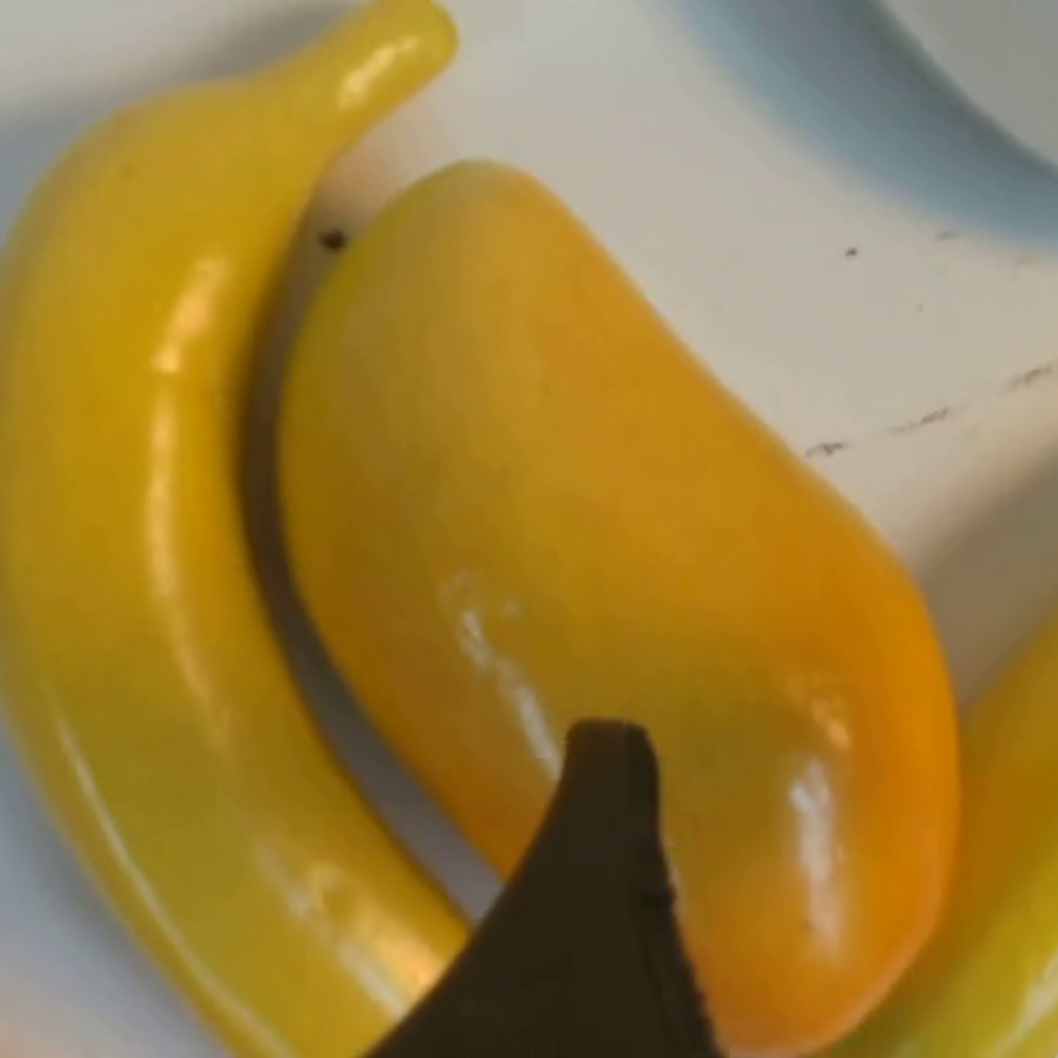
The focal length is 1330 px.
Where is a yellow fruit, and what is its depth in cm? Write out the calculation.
Position in the image: (547, 530)
Endpoints: (313, 310), (920, 944)
Apparent span = sqrt((920 - 313)^2 + (944 - 310)^2) = 878 px
Real span ≈ 10.8 cm
Depth = focal length * real span / apparent span = 1330 * 10.8 / 878 = 16.4 cm
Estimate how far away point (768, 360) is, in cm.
19.9
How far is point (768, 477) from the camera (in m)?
0.160
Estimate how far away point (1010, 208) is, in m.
0.201
